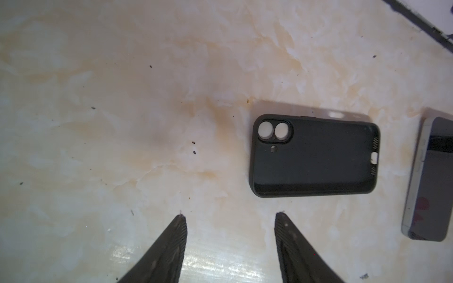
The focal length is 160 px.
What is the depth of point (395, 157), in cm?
19.7
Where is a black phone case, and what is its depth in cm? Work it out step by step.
Location: (316, 163)
Opposite edges: (311, 195), (317, 118)
Span in the image = √((317 - 311)² + (195 - 118)²) = 77 px
Physical span ≈ 7.6 cm
Depth = focal length · physical span / span in the image = 160 · 7.6 / 77 = 15.8 cm
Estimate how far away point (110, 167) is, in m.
0.13
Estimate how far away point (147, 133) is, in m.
0.13
